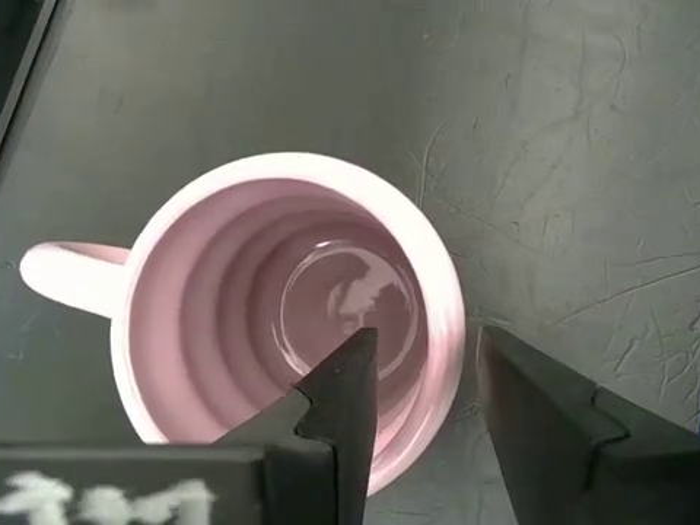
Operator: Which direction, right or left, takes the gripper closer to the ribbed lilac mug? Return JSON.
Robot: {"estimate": "left"}
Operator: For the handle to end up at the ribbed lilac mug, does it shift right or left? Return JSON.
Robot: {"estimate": "right"}
